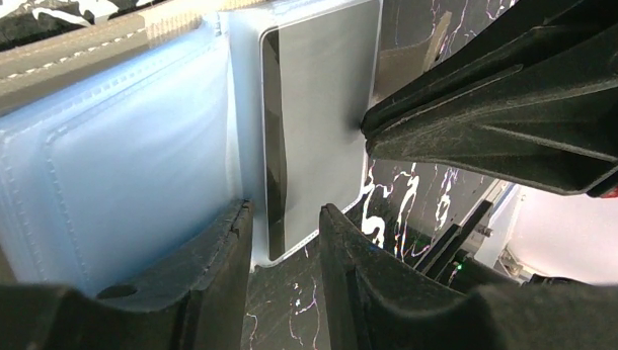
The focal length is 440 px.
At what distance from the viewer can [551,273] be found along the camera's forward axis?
704 mm

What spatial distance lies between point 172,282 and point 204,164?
4.6cm

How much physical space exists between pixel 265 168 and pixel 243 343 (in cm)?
9.7

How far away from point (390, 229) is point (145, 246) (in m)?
0.199

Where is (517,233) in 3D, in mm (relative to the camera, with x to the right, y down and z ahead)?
(332, 93, 716)

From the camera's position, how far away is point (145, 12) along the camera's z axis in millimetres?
95

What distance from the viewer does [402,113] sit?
0.501ft

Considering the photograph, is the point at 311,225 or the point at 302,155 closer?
the point at 302,155

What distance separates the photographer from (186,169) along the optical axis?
112 mm

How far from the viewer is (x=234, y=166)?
13.3 cm

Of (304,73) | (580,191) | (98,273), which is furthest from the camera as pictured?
(580,191)

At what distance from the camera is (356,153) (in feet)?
0.580

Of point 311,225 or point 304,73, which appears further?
point 311,225

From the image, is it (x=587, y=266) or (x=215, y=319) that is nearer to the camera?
(x=215, y=319)

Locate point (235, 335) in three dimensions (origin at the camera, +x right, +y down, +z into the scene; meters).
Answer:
(-0.019, 0.041, 0.113)

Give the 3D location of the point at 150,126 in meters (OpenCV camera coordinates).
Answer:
(-0.036, -0.011, 0.097)

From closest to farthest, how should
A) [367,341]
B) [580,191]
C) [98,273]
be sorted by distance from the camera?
[367,341] < [98,273] < [580,191]

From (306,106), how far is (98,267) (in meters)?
0.075

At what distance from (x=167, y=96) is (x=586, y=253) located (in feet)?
2.349

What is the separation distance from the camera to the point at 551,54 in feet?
0.427

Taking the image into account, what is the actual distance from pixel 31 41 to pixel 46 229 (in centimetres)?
3.7

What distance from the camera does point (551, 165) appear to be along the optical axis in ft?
0.538

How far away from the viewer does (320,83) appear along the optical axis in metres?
0.139
